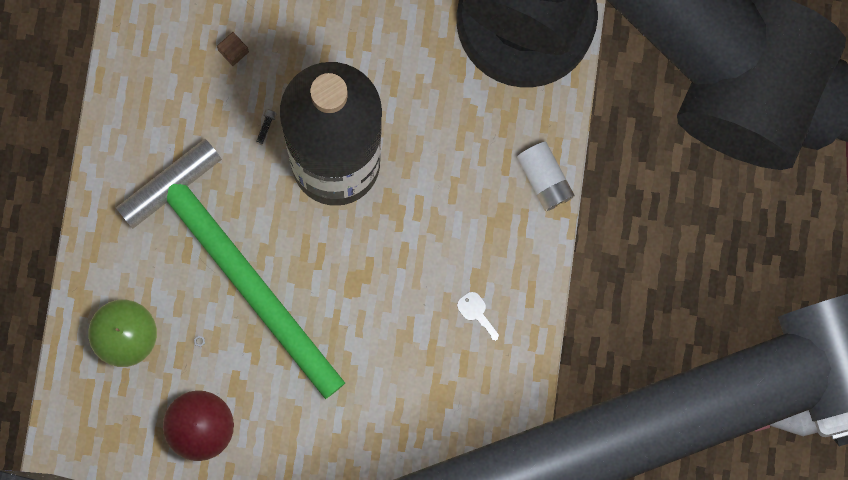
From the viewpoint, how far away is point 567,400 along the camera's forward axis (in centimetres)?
266.4

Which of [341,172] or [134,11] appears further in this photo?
[134,11]

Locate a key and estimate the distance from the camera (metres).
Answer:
(476, 311), 1.762 metres

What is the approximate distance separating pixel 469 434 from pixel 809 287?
1.097 m

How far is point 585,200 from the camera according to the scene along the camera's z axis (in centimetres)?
270.8

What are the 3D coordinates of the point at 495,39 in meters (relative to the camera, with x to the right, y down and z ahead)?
(0.070, -0.197, 1.769)

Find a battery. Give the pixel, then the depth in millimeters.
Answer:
(545, 176), 1753 millimeters

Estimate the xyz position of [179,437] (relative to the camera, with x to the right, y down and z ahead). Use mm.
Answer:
(-228, 184, 1679)

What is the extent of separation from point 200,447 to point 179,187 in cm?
25.6

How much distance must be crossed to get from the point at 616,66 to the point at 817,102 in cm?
125.3

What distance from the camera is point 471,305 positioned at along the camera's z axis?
5.784 ft

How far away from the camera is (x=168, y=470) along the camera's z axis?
5.689ft

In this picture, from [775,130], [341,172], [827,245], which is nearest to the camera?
[775,130]

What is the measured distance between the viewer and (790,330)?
51.56 inches

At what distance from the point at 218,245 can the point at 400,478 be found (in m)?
0.545

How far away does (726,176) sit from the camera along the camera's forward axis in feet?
8.922

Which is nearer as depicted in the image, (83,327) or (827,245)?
(83,327)

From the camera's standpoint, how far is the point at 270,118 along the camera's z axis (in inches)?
69.99

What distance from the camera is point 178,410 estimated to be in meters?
1.684
